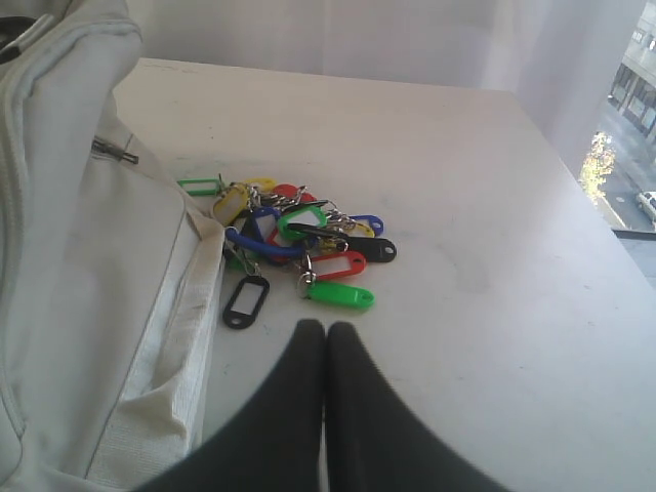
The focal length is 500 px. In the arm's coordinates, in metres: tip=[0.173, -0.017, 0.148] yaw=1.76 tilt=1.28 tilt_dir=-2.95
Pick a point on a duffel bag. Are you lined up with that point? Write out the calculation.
Duffel bag: pixel (83, 257)
Going straight down, the gripper lands: below the picture
Offset right in the picture ≈ -0.126 m
Offset up in the picture ≈ 0.129 m
Picture right, in the arm's axes = (cos(yaw), sin(yaw)) = (cos(1.76), sin(1.76)) = (-0.188, 0.982)
Picture up, in the arm's axes = (-sin(yaw), cos(yaw)) = (-0.982, -0.188)
Move = offset right × picture right + offset up × picture up = -0.126 × (-0.188, 0.982) + 0.129 × (-0.982, -0.188) = (-0.103, -0.148) m
Target = tip + move = (0.173, -0.017) + (-0.103, -0.148) = (0.070, -0.165) m
Distance to move = √((-0.103)² + (-0.148)²) = 0.180 m
Lined up (within 0.02 m)? 0.180 ≥ 0.02, so no
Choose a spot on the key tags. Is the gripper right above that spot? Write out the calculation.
Key tags: pixel (302, 247)
Going straight down, the gripper lands: below the picture
Offset right in the picture ≈ -0.013 m
Offset up in the picture ≈ 0.211 m
Picture right, in the arm's axes = (cos(yaw), sin(yaw)) = (cos(1.76), sin(1.76)) = (-0.188, 0.982)
Picture up, in the arm's axes = (-sin(yaw), cos(yaw)) = (-0.982, -0.188)
Move = offset right × picture right + offset up × picture up = -0.013 × (-0.188, 0.982) + 0.211 × (-0.982, -0.188) = (-0.205, -0.052) m
Target = tip + move = (0.173, -0.017) + (-0.205, -0.052) = (-0.032, -0.069) m
Distance to move = √((-0.205)² + (-0.052)²) = 0.211 m
Lined up (within 0.02 m)? 0.211 ≥ 0.02, so no
